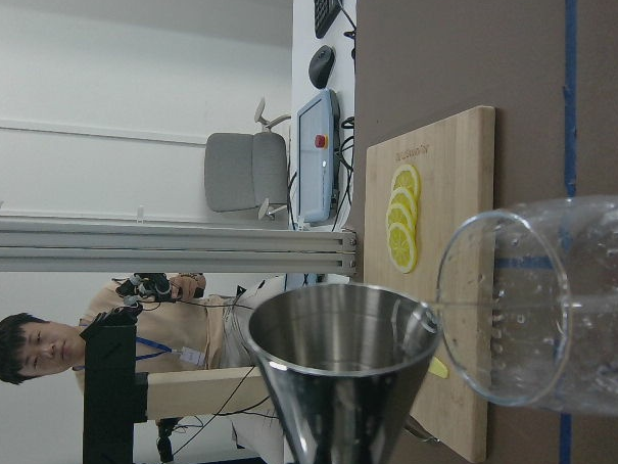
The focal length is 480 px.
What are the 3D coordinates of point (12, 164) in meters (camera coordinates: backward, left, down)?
(-2.271, 1.428, -0.328)

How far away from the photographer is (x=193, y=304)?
5.834 ft

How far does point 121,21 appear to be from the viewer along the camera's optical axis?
2460 mm

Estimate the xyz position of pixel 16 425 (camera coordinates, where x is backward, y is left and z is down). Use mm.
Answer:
(-2213, 1380, 915)

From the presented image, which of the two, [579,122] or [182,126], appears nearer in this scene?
[579,122]

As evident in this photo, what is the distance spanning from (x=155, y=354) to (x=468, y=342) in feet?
5.46

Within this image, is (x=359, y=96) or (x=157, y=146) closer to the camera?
(x=359, y=96)

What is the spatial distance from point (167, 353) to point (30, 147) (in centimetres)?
134.6

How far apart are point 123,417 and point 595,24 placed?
4.091ft

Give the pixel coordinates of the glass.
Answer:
(528, 304)

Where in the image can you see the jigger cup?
[339, 386]

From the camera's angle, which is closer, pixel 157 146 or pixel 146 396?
pixel 146 396

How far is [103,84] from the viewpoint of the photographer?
2424mm

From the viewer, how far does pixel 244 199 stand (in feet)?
8.07

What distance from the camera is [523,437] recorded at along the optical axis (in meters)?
0.40

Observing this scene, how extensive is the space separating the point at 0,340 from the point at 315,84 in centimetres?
121.4

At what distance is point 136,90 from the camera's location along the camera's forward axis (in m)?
2.48

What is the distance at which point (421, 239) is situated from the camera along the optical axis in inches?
20.65

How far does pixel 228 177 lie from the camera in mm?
2468
